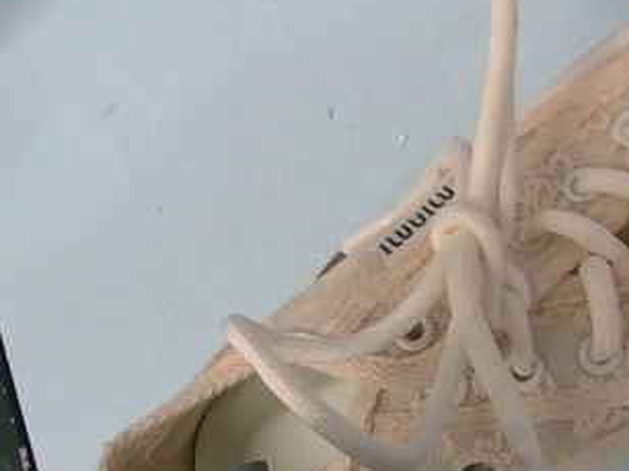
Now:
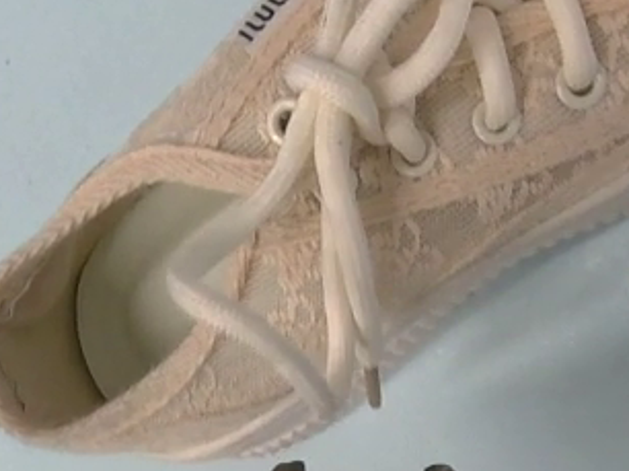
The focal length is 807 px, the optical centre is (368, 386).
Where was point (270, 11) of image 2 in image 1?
[409, 231]
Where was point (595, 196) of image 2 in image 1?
out of view
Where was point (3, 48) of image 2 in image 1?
[159, 196]
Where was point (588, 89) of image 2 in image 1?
out of view
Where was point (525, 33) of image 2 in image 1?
out of view
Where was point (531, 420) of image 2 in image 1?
out of view
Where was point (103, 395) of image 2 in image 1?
out of view
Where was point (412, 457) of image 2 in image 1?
out of view
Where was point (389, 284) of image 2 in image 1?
out of view
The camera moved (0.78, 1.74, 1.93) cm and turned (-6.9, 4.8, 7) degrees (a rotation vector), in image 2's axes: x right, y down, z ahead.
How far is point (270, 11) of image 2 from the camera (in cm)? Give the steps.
Same point in image 1: (409, 231)
Lens distortion: small
With the camera's turn undone = (409, 231) rotated by (6.9, -4.8, -7) degrees = (316, 128)
Disparity in y = 128 - 11 = 117 px
Pixels from centre = 128 - 386 = -258 px
Depth = (focal length * move down - pixels from centre * move ahead) / disparity = (807 * 1.74 - (-258) * 1.93) / 117 = (1404.18 - (-497.94)) / 117 = 1902.12 / 117 = 16.3 cm
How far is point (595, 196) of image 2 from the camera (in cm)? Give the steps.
Same point in image 1: out of view, so can't triangulate
Depth ~ 15.4 cm
